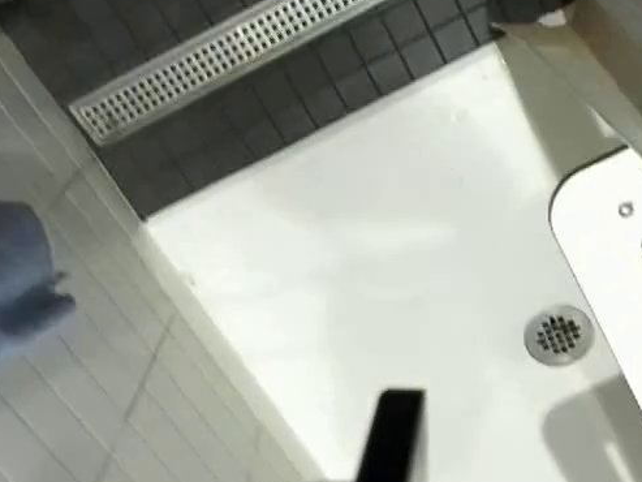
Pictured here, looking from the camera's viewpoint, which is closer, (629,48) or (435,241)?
(629,48)

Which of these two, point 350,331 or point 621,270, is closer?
point 621,270

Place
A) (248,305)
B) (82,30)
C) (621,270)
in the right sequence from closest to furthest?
1. (621,270)
2. (82,30)
3. (248,305)

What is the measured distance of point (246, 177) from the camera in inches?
59.00

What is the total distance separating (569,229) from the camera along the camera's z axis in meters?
0.92

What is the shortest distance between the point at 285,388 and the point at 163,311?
0.29 meters

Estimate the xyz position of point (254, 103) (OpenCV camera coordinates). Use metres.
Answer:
(-0.089, -0.196, 1.449)

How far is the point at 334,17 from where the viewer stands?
4.562ft

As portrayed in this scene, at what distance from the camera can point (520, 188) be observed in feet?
4.82

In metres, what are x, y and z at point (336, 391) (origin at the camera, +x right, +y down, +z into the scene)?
(0.027, 0.257, 1.643)

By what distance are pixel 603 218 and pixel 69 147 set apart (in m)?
0.82

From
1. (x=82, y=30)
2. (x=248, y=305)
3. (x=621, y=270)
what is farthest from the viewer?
(x=248, y=305)

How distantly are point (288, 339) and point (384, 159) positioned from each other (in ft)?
1.15

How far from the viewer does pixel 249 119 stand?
57.52 inches

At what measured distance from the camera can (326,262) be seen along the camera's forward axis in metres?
1.55

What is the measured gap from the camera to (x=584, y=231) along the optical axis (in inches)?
36.24

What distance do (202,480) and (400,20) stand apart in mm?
691

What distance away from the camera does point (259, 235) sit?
1.53 metres

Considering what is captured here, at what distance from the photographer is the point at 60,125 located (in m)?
1.45

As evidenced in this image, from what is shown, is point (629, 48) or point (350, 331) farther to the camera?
point (350, 331)

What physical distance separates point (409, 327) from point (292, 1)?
540 mm

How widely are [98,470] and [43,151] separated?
45.6 cm

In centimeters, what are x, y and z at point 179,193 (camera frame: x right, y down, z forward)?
(-20.5, -6.8, 151.5)
